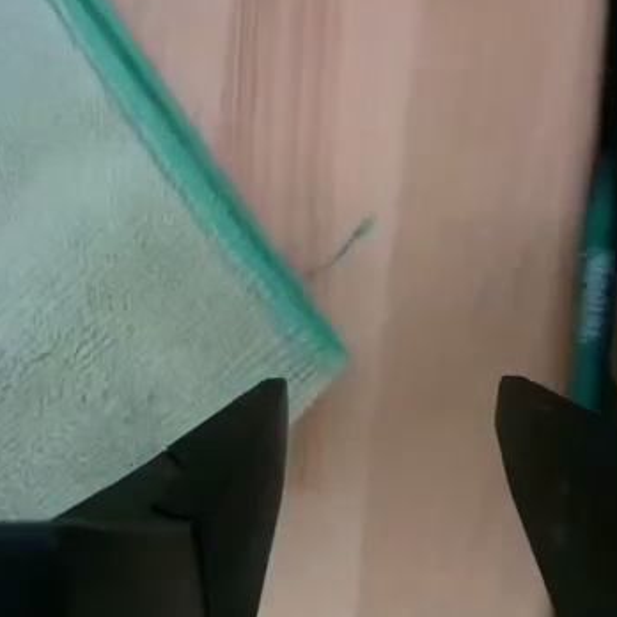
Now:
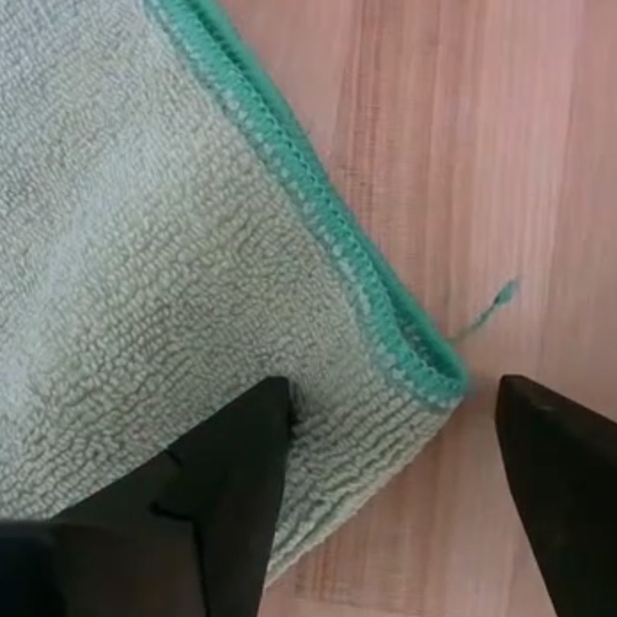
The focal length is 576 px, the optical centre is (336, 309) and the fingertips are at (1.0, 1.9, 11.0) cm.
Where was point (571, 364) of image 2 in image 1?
[417, 279]
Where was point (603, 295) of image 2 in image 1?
[439, 224]
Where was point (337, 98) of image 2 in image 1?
[222, 76]
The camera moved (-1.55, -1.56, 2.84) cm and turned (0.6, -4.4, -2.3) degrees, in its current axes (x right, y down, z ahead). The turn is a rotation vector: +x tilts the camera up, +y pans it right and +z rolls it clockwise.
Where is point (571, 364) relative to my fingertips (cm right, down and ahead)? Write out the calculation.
Same point in image 1: (417, 279)
Lens distortion: small
Corrected for the turn = (417, 279) rotated by (-0.6, 4.4, 2.3) degrees = (464, 289)
Parallax in x = 464 - 571 = -107 px
Pixels from centre = 464 - 336 = 128 px
Depth = (focal length * move right - pixels from centre * move ahead) / parallax = (576 * (-1.55) - 128 * 2.84) / (-107) = (-892.8 - 363.52) / (-107) = -1256.32 / (-107) = 11.7 cm
Right of the camera = (x - centre x) * depth / focal length = (571 - 336) * 11.7 / 576 = 4.8 cm
Down from the camera = (y - centre y) * depth / focal length = (364 - 309) * 11.7 / 576 = 1.1 cm
Offset = (right, down, depth) - fingertips = (4.8, 1.1, 11.7) - (1.0, 1.9, 11.0) = (3.8, -0.8, 0.7) cm
Between the fingers? maybe
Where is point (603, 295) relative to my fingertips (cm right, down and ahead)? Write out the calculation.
Same point in image 1: (439, 224)
Lens distortion: small
Corrected for the turn = (439, 224) rotated by (-0.6, 4.4, 2.3) degrees = (488, 234)
Parallax in x = 488 - 603 = -115 px
Pixels from centre = 488 - 336 = 152 px
Depth = (focal length * move right - pixels from centre * move ahead) / parallax = (576 * (-1.55) - 152 * 2.84) / (-115) = (-892.8 - 431.68) / (-115) = -1324.48 / (-115) = 11.5 cm
Right of the camera = (x - centre x) * depth / focal length = (603 - 336) * 11.5 / 576 = 5.3 cm
Down from the camera = (y - centre y) * depth / focal length = (295 - 309) * 11.5 / 576 = -0.3 cm
Offset = (right, down, depth) - fingertips = (5.3, -0.3, 11.5) - (1.0, 1.9, 11.0) = (4.3, -2.2, 0.5) cm
Between the fingers? no
